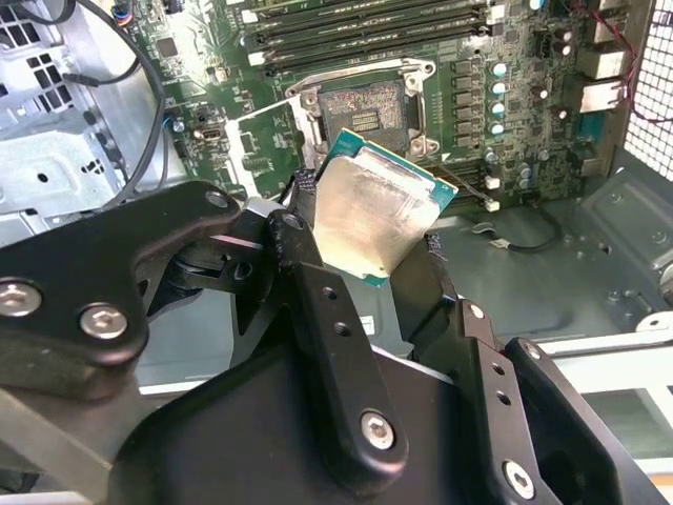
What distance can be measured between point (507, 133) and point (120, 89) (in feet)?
0.930

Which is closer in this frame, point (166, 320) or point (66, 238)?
point (66, 238)

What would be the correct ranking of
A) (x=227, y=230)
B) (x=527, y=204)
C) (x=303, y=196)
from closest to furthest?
(x=227, y=230), (x=303, y=196), (x=527, y=204)

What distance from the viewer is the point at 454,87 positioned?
28.4 centimetres

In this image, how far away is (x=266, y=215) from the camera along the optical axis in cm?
11.9

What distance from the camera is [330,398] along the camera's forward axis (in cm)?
6.4

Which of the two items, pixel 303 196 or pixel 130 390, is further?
pixel 303 196

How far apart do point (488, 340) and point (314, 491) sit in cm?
6.7

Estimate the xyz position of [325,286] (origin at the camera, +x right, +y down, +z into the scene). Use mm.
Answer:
(-2, 8, 89)

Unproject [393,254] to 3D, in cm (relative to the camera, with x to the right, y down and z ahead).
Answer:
(2.2, 0.1, 15.3)

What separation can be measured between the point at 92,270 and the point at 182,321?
0.246 m

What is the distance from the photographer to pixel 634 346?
21.6cm

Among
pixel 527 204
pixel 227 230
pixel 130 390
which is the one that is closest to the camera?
pixel 130 390

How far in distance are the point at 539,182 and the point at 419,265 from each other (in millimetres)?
232

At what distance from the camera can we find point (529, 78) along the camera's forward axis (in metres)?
0.279

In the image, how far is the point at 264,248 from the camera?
0.109m

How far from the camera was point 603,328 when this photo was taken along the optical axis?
22.5cm

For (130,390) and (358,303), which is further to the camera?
(358,303)

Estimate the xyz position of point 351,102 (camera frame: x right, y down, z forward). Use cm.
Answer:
(1.2, -10.2, 28.8)

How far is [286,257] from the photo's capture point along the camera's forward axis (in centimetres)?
9.6

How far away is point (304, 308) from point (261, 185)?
262mm

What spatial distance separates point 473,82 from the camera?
0.280 m

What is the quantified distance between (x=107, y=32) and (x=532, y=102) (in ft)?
0.968
